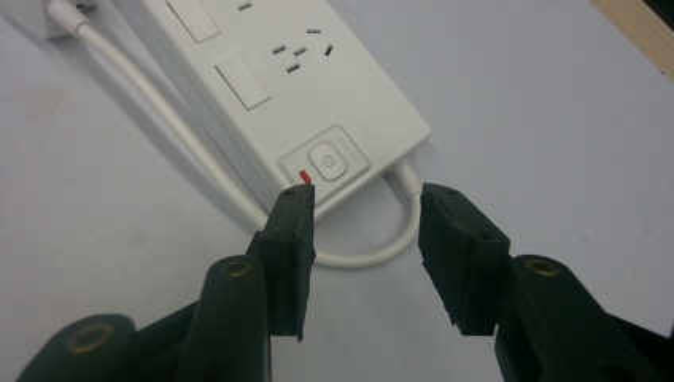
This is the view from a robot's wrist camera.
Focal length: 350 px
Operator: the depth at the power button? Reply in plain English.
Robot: Approximately 0.165 meters.
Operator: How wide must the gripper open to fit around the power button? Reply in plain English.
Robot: Something like 0.013 meters.
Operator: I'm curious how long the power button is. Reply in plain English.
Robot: Around 0.019 meters long.
